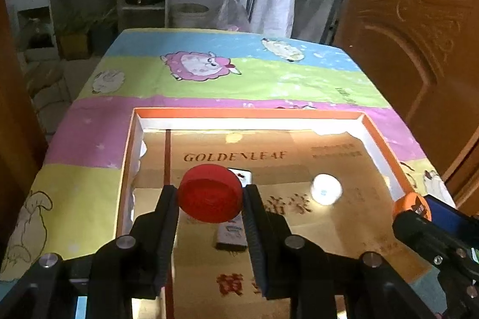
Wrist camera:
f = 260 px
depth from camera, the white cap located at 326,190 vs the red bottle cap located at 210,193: farther
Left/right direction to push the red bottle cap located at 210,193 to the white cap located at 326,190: right.
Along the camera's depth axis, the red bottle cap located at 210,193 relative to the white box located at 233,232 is closer.
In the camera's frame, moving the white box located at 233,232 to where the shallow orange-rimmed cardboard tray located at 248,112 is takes 2.5 centimetres to the right, 10.0 centimetres up and 10.1 centimetres forward.
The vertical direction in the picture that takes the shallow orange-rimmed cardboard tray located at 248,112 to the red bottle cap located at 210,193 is down.
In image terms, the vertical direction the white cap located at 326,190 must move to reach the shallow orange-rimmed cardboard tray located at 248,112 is up.
